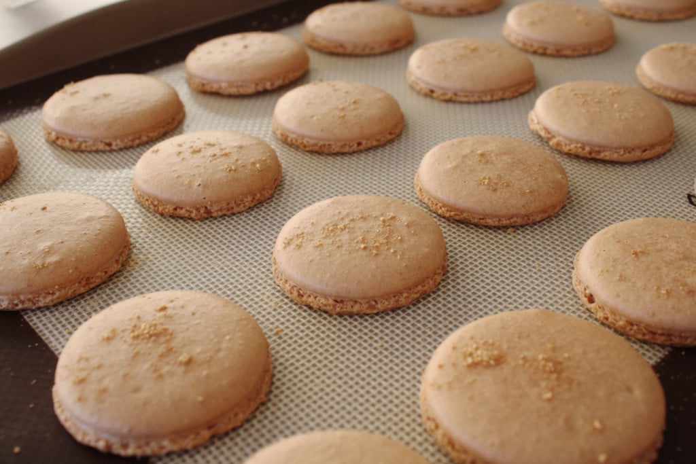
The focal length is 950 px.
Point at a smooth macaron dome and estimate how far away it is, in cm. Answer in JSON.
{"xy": [162, 373], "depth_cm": 17.9}
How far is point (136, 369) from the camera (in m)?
0.180
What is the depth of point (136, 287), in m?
0.213
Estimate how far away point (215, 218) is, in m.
0.233
